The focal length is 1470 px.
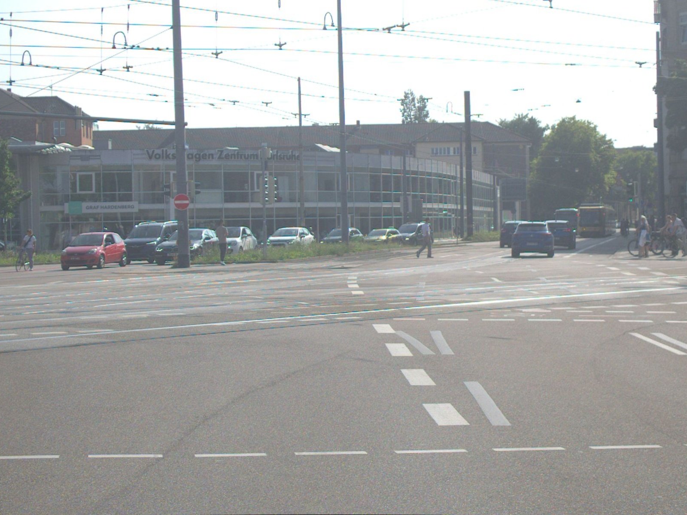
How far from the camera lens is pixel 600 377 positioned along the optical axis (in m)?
15.3

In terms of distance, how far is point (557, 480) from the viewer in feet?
30.1

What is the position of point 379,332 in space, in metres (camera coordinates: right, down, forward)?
(0.49, 1.03, 20.18)

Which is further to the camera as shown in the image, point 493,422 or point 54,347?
point 54,347

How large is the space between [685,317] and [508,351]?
6.47 m

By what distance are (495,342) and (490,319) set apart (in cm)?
349

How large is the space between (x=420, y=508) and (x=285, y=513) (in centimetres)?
78

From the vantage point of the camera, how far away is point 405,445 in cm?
1054

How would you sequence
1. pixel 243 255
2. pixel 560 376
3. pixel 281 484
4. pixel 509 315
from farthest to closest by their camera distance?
pixel 243 255 → pixel 509 315 → pixel 560 376 → pixel 281 484

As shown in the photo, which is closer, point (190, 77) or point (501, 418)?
point (501, 418)

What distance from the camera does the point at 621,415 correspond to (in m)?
12.3

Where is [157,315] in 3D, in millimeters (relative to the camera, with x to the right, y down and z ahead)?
(-3104, 962, 24475)

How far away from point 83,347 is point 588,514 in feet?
36.6

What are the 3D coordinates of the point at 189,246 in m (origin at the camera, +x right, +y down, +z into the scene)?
(-6.33, -0.47, 60.44)

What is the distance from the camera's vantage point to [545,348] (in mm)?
18359

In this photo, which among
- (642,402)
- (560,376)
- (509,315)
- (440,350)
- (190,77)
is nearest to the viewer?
(642,402)

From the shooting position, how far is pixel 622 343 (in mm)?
19013

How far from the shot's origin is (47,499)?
8.36 meters

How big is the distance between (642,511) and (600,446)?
102 inches

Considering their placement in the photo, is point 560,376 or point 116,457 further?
point 560,376

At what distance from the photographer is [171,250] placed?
60.0 meters

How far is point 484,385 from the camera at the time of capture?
14.5 m

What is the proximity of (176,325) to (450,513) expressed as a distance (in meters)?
14.3
